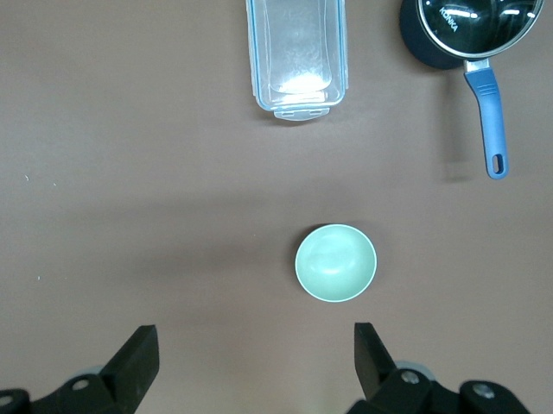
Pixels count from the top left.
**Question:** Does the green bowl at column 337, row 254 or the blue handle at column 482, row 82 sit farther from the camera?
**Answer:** the green bowl

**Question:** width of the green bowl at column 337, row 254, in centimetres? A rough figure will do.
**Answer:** 14 cm

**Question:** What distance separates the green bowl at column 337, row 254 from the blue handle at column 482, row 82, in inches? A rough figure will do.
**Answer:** 14 in

